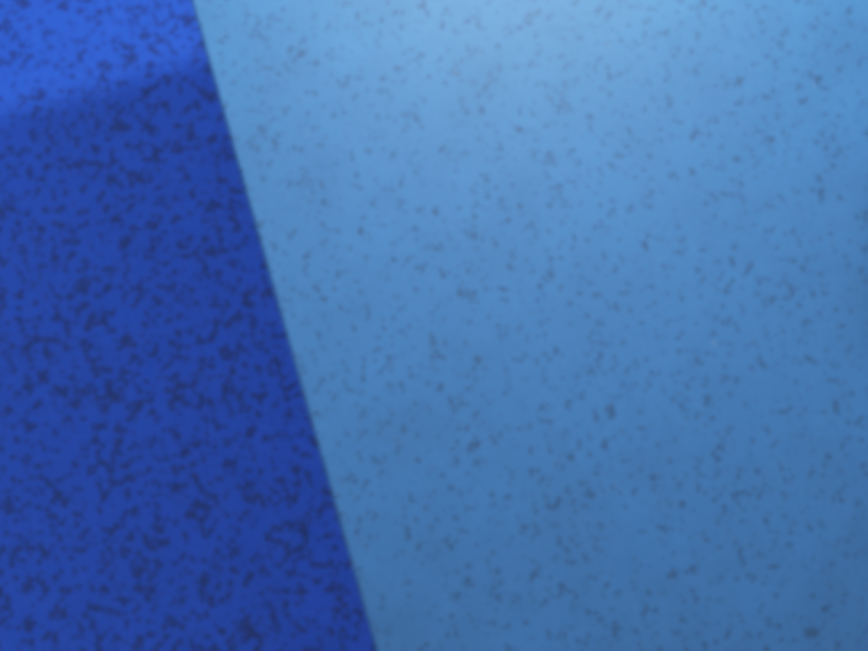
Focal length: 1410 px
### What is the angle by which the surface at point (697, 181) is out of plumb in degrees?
90 deg

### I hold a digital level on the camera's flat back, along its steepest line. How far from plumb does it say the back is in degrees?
81 deg

